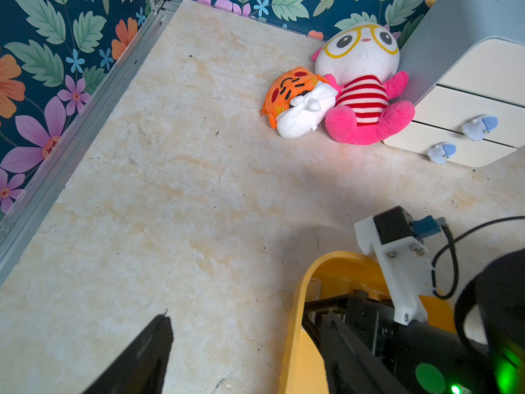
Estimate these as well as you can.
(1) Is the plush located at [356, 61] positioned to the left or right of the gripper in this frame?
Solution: Right
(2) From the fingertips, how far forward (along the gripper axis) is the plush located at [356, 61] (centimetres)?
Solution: 31.7 cm
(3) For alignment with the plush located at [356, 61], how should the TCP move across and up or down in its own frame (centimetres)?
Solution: 15.5 cm right, then 11.0 cm up
